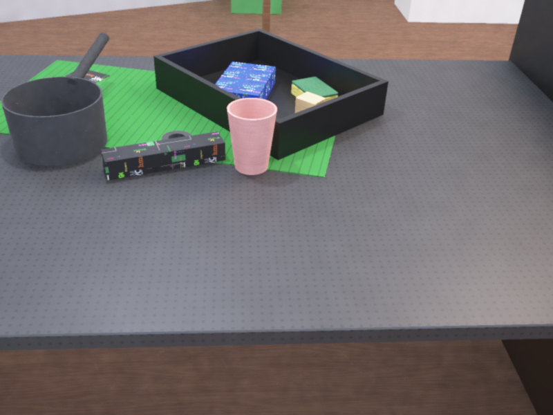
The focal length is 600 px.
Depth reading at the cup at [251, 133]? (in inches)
Somewhere near 38.8 inches.
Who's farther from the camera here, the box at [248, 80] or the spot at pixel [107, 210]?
The box at [248, 80] is deeper.
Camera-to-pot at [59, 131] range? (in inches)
Around 39.7 inches.
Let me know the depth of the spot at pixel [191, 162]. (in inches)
About 41.5 inches from the camera.
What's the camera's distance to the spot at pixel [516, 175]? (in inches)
About 42.4 inches from the camera.
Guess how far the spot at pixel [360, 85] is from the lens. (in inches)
Estimated at 49.5 inches.
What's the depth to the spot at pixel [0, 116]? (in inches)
I'd say 46.8 inches.
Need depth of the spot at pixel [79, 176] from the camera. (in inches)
The camera is 40.3 inches from the spot at pixel [79, 176].
